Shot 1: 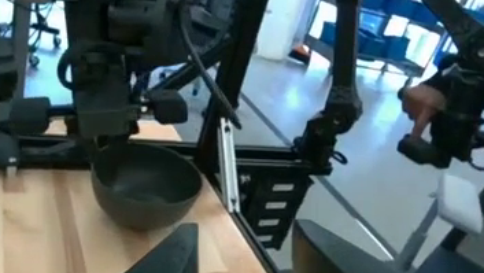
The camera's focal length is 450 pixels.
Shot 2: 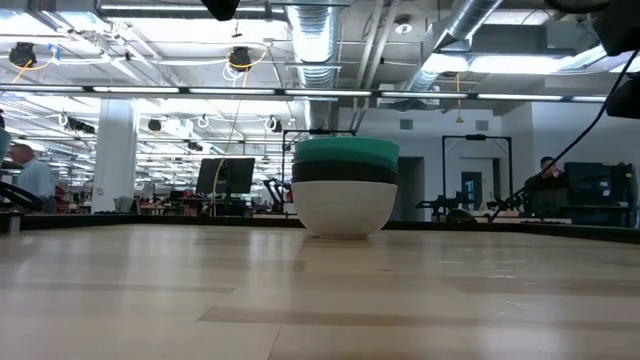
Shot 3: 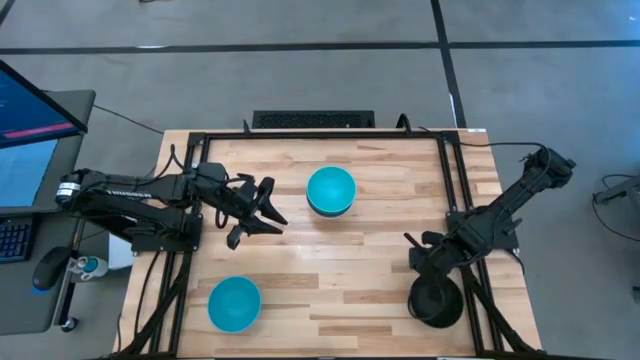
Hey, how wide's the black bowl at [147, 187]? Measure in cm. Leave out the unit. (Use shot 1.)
14.4
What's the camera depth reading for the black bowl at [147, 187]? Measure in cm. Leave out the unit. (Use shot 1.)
64.0
